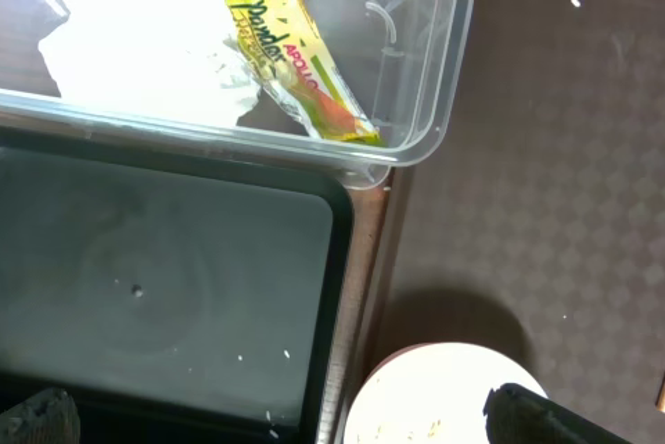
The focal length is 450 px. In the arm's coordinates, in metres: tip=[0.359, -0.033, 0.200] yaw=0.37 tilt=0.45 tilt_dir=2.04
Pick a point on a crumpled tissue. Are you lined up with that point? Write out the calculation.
Crumpled tissue: at (150, 63)
Going straight down, the gripper lands at: (290, 298)
Error right in the picture ~ -0.085 m
Error up in the picture ~ 0.144 m
Picture right, in the arm's axes = (cos(yaw), sin(yaw)) = (cos(0.37), sin(0.37)) = (0.932, 0.362)
Picture up, in the arm's axes = (-sin(yaw), cos(yaw)) = (-0.362, 0.932)
Move = error right * picture right + error up * picture up = -0.085 * (0.932, 0.362) + 0.144 * (-0.362, 0.932) = (-0.131, 0.103) m
Target = tip + move = (0.359, -0.033) + (-0.131, 0.103) = (0.228, 0.070) m
Distance to move = sqrt((-0.131)**2 + 0.103**2) = 0.167 m
Lined up (within 0.02 m)? 0.167 >= 0.02, so no
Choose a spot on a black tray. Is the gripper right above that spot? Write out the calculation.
Black tray: at (150, 290)
Going straight down, the gripper lands at: (290, 298)
Error right in the picture ~ -0.096 m
Error up in the picture ~ 0.003 m
Picture right, in the arm's axes = (cos(yaw), sin(yaw)) = (cos(0.37), sin(0.37)) = (0.932, 0.362)
Picture up, in the arm's axes = (-sin(yaw), cos(yaw)) = (-0.362, 0.932)
Move = error right * picture right + error up * picture up = -0.096 * (0.932, 0.362) + 0.003 * (-0.362, 0.932) = (-0.091, -0.032) m
Target = tip + move = (0.359, -0.033) + (-0.091, -0.032) = (0.268, -0.065) m
Distance to move = sqrt((-0.091)**2 + (-0.032)**2) = 0.096 m
Lined up (within 0.02 m)? 0.096 >= 0.02, so no
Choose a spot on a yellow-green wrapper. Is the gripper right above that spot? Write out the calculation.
Yellow-green wrapper: at (295, 70)
Going straight down, the gripper lands at: (290, 298)
Error right in the picture ~ 0.003 m
Error up in the picture ~ 0.143 m
Picture right, in the arm's axes = (cos(yaw), sin(yaw)) = (cos(0.37), sin(0.37)) = (0.932, 0.362)
Picture up, in the arm's axes = (-sin(yaw), cos(yaw)) = (-0.362, 0.932)
Move = error right * picture right + error up * picture up = 0.003 * (0.932, 0.362) + 0.143 * (-0.362, 0.932) = (-0.049, 0.134) m
Target = tip + move = (0.359, -0.033) + (-0.049, 0.134) = (0.310, 0.101) m
Distance to move = sqrt((-0.049)**2 + 0.134**2) = 0.143 m
Lined up (within 0.02 m)? 0.143 >= 0.02, so no
